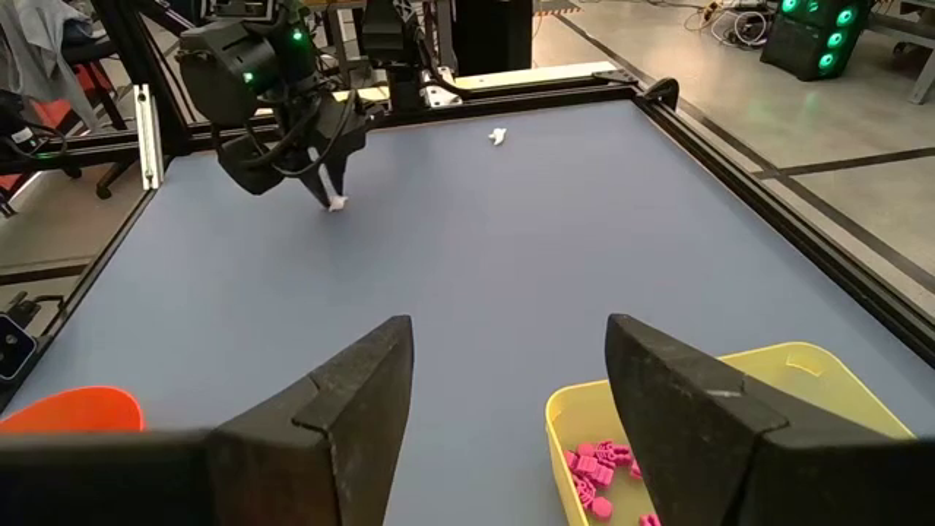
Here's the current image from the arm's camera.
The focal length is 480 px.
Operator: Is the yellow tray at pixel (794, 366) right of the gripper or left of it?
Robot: Right
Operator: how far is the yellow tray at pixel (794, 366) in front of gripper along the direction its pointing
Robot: Approx. 169 millimeters
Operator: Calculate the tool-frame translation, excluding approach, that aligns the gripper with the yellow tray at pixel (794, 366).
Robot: 203 millimeters right, 117 millimeters down
